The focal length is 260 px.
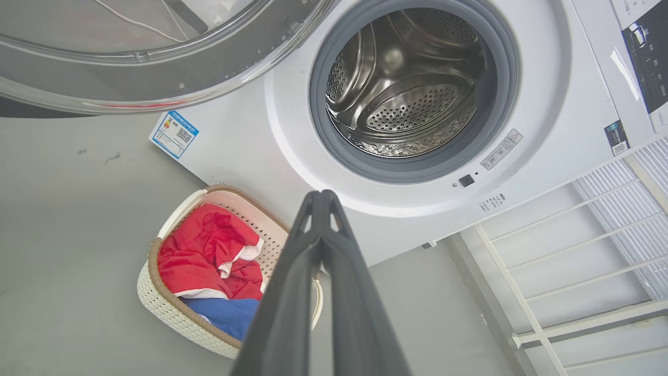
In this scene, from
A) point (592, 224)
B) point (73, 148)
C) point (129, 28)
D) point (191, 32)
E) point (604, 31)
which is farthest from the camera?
point (592, 224)

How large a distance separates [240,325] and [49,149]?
473 millimetres

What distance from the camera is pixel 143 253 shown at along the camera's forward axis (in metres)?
0.470

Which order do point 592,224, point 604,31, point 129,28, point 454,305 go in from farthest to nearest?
1. point 592,224
2. point 454,305
3. point 604,31
4. point 129,28

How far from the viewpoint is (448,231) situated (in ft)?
1.878

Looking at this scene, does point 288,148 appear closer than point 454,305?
Yes

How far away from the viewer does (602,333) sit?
5.084 ft

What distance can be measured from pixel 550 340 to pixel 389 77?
2.180 m

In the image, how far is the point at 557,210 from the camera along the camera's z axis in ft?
5.381

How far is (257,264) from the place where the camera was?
587mm

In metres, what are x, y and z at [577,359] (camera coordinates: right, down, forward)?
(1.671, 1.204, 1.623)

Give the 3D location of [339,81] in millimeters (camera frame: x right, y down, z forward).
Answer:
(23, -304, 777)

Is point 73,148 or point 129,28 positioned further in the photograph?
point 73,148

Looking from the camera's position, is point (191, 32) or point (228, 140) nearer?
point (191, 32)

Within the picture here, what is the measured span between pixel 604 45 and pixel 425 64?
0.454m

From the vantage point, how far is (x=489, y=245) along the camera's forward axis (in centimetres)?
183.8

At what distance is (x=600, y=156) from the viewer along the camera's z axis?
0.424 m

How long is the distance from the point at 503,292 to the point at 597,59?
6.624 ft

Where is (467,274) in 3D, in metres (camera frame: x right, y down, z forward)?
(0.919, 0.629, 1.722)

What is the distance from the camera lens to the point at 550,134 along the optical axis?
41.7 centimetres

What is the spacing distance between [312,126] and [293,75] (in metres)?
0.099

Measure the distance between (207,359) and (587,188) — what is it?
2202 mm

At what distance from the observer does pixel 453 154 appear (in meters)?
0.497
